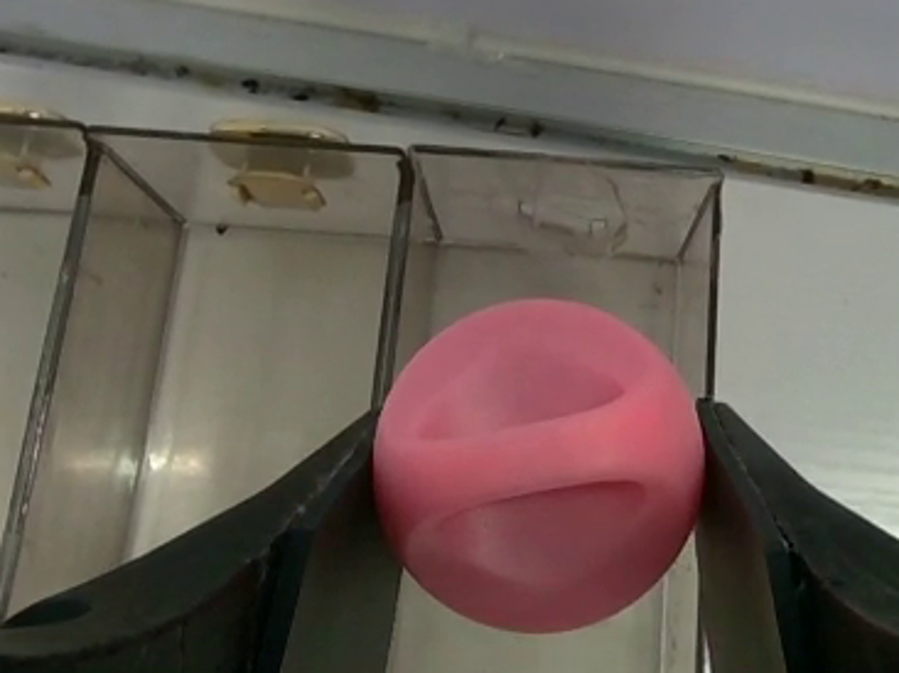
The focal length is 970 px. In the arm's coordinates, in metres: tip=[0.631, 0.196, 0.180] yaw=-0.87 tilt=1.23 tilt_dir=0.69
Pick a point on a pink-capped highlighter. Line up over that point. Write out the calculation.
Pink-capped highlighter: pixel (539, 453)
Where the gripper would land: (550, 424)
Error right in the picture: about -0.001 m
Error up in the picture: about -0.011 m
Picture right, in the arm's axes = (cos(yaw), sin(yaw)) = (cos(-0.87), sin(-0.87)) = (0.645, -0.764)
Picture up, in the arm's axes = (-sin(yaw), cos(yaw)) = (0.764, 0.645)
Move = error right * picture right + error up * picture up = -0.001 * (0.645, -0.764) + (-0.011) * (0.764, 0.645) = (-0.009, -0.006) m
Target = tip + move = (0.631, 0.196) + (-0.009, -0.006) = (0.622, 0.190) m
Distance to move = sqrt((-0.009)^2 + (-0.006)^2) = 0.011 m
Already lined up (within 0.02 m)? 0.011 < 0.02, so yes
